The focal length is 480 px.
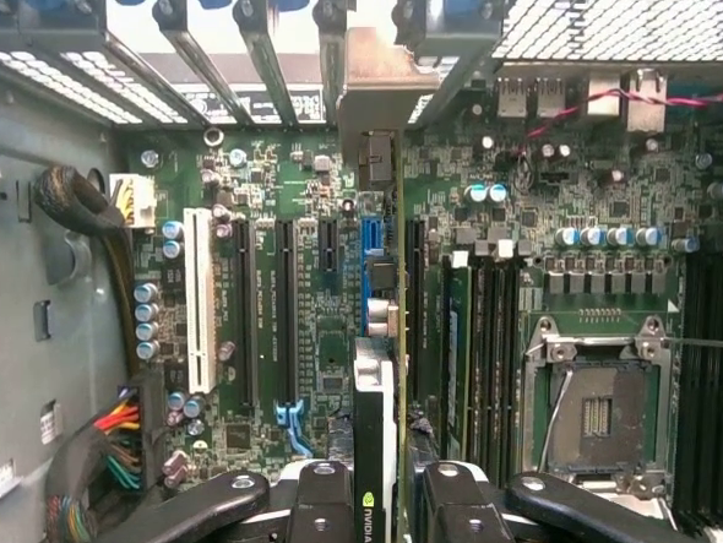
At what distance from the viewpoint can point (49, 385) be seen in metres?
0.176

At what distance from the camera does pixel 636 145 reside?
238mm

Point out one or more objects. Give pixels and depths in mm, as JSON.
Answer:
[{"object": "gpu", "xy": [376, 387], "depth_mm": 127}, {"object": "green motherboard", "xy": [316, 351], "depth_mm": 238}]

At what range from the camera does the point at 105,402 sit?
0.215 m

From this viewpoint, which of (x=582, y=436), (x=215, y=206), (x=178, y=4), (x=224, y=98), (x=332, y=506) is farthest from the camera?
(x=582, y=436)

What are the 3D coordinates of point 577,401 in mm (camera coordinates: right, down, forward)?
(110, 66, 244)

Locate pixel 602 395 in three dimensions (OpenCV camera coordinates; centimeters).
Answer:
(12.2, 6.3, 24.4)

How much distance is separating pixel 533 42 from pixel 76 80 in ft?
0.527

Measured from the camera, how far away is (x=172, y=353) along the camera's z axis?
234 mm

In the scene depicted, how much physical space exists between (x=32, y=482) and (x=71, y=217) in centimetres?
9.4

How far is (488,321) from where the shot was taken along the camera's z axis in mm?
237

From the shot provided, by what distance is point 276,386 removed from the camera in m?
0.237

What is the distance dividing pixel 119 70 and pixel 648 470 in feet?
0.974

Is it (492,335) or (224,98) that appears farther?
(492,335)

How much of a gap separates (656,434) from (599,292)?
0.275 feet

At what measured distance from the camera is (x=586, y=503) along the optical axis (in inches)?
3.59

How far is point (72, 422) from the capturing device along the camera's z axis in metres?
0.190

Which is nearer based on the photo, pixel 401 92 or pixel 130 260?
pixel 401 92
